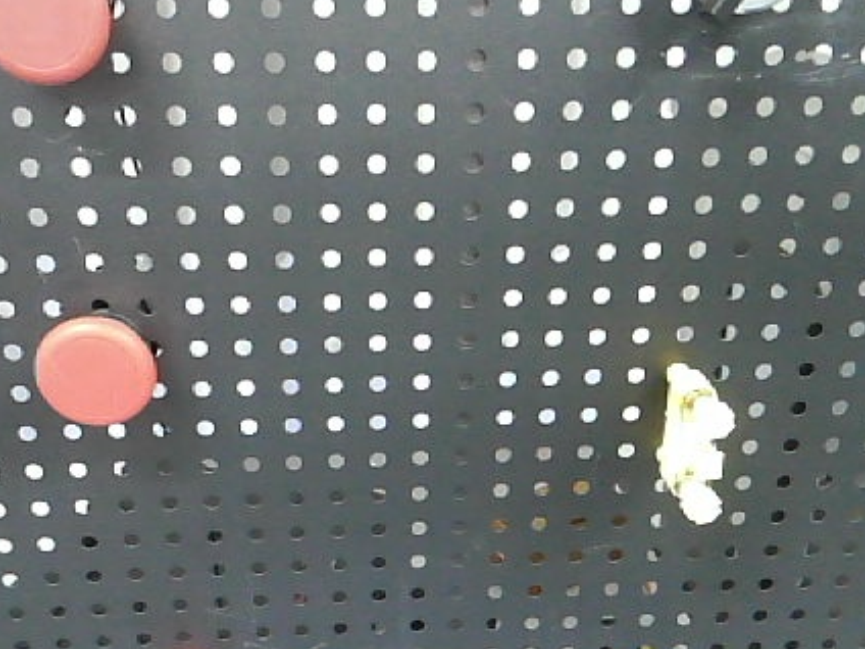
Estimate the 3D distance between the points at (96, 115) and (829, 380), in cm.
27.6
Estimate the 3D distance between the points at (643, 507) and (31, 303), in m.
0.239
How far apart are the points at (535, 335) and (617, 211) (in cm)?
5.1
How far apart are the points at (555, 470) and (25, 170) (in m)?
0.215
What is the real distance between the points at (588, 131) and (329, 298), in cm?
10.2
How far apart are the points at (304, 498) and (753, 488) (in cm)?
17.6
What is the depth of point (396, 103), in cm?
32.0
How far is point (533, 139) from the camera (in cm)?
32.7
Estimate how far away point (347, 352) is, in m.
0.358
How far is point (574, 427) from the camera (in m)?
0.374
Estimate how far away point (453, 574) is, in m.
0.404
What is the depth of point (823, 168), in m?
0.339
